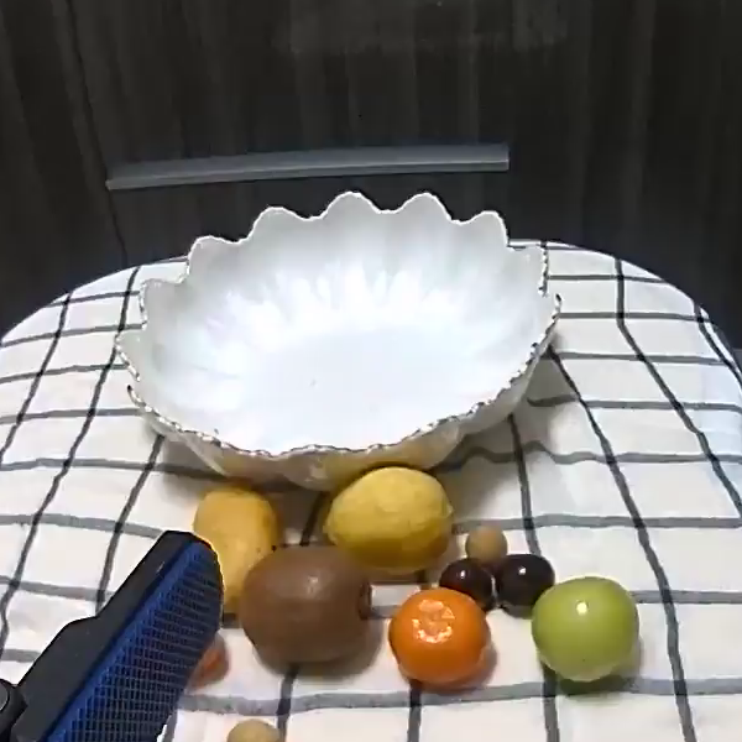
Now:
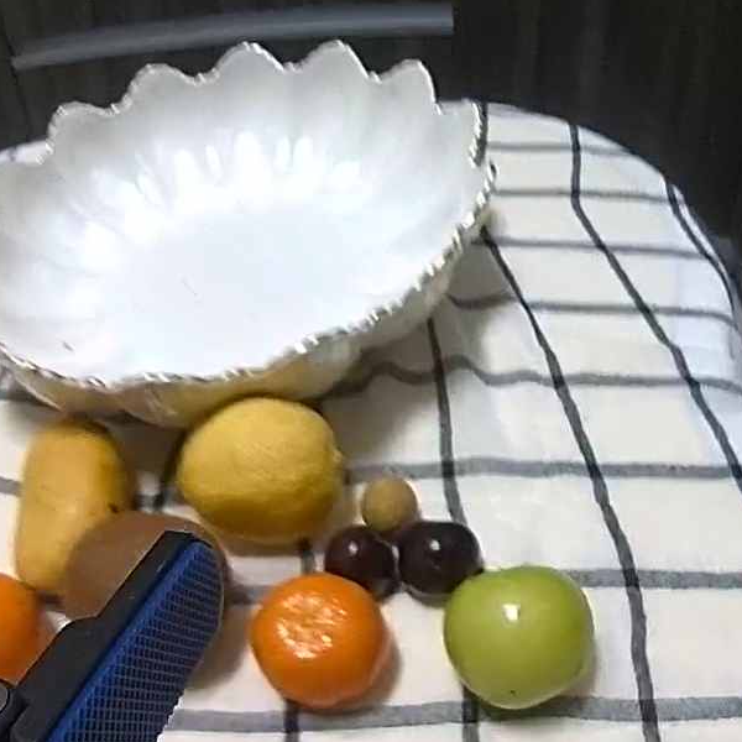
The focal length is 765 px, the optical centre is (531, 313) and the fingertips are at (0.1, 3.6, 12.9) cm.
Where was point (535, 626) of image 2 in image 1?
[599, 618]
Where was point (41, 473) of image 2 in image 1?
[213, 521]
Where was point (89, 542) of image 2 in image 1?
[259, 569]
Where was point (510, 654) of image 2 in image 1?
[581, 637]
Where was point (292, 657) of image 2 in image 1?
[422, 642]
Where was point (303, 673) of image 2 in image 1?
[429, 655]
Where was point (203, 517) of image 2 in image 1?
[348, 551]
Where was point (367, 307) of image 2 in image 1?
[471, 400]
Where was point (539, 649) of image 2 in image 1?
[602, 634]
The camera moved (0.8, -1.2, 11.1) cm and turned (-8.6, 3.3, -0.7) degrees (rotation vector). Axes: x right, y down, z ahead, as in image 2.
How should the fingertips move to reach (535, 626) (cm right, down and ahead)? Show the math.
Match in image 1: (599, 618)
Lens distortion: large, but it mostly cancels out here
Corrected for the turn = (599, 618) rotated by (8.6, -3.3, 0.7) degrees = (550, 491)
Shift in y = 491 - 626 = -135 px
Pixels from centre = 491 - 313 = 178 px
Depth = (focal length · move down - pixels from centre · move ahead) / shift = (765 · (-1.2) - 178 · 11.1) / (-135) = (-918 - 1975.8) / (-135) = -2893.8 / (-135) = 21.4 cm
Right of the camera ≈ 0.1 cm
Down from the camera ≈ 9.3 cm
Offset = (right, down, depth) - fingertips = (0.1, 9.3, 21.4) - (0.1, 3.6, 12.9) = (0.0, 5.7, 8.5) cm
Between the fingers? no
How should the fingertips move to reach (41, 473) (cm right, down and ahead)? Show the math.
Match in image 1: (213, 521)
Lens distortion: too large to triangulate
Depth ≈ 25.3 cm
Right of the camera ≈ -19.4 cm
Down from the camera ≈ 6.3 cm
Offset = (right, down, depth) - fingertips = (-19.4, 6.3, 25.3) - (0.1, 3.6, 12.9) = (-19.5, 2.7, 12.4) cm
Between the fingers? no
